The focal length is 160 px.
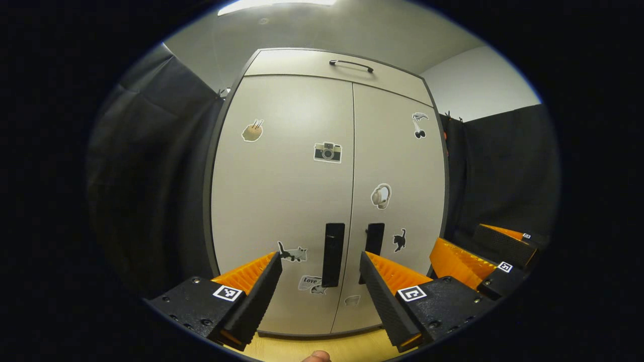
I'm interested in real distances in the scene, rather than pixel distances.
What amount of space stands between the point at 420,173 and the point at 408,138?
9.2 centimetres

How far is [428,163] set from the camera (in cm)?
30.4

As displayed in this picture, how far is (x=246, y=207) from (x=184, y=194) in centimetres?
66.3

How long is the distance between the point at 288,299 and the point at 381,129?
44.2 cm

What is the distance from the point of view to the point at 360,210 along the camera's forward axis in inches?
10.80

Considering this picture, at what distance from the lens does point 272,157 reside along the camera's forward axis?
0.854 ft

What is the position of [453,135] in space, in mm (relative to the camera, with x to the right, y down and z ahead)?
(638, -261, 552)

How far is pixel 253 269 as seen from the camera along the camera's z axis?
10.4cm

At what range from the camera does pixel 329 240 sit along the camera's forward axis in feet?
0.758

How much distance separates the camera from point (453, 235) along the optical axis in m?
0.498

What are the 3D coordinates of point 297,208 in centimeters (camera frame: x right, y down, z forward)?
(-4.0, 4.9, 26.0)

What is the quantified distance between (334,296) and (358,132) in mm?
383

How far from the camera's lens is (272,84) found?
10.64 inches

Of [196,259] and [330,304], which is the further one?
[196,259]

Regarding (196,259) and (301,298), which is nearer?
(301,298)

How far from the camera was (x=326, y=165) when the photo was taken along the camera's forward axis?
27.1cm

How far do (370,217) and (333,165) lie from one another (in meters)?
0.124

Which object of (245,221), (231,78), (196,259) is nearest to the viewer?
(245,221)

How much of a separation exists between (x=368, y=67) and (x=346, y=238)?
0.469 metres

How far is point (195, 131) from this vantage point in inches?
25.02

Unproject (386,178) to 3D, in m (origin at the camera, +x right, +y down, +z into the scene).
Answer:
(0.122, -0.009, 0.285)

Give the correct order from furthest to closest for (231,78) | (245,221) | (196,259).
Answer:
(231,78), (196,259), (245,221)

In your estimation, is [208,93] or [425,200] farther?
[208,93]
